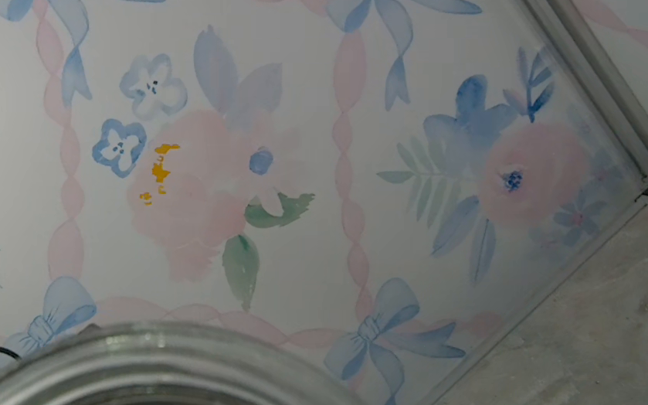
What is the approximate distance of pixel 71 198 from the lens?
0.527 meters

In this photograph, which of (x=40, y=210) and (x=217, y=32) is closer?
(x=40, y=210)

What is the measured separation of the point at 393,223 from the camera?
69.6 cm

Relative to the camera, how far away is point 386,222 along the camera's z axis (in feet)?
2.269

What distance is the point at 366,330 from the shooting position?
2.327ft

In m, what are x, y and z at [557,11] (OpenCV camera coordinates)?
(0.253, -0.208, 0.691)

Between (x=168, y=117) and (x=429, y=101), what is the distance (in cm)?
31.8

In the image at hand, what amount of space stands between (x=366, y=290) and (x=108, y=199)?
0.341 metres

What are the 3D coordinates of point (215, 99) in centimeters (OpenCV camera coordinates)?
(-12.5, -10.9, 57.6)

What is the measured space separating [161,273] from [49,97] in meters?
0.227

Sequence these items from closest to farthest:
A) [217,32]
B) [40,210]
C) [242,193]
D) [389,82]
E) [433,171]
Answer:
[40,210]
[217,32]
[242,193]
[389,82]
[433,171]

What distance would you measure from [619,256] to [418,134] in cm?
24.5

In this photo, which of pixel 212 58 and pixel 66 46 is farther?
pixel 212 58

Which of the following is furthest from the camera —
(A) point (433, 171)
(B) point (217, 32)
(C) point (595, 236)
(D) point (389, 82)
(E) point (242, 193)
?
(C) point (595, 236)

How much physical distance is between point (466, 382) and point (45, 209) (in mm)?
520

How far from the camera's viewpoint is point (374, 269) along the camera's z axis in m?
0.697

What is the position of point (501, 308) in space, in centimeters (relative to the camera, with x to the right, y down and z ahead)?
(21.5, 12.8, 77.8)

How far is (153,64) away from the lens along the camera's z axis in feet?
1.767

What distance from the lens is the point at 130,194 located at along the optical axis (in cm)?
55.3

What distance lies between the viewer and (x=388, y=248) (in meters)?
0.700

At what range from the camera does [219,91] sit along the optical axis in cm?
57.7

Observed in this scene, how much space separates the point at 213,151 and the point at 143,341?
516mm

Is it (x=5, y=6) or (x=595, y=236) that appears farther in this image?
(x=595, y=236)
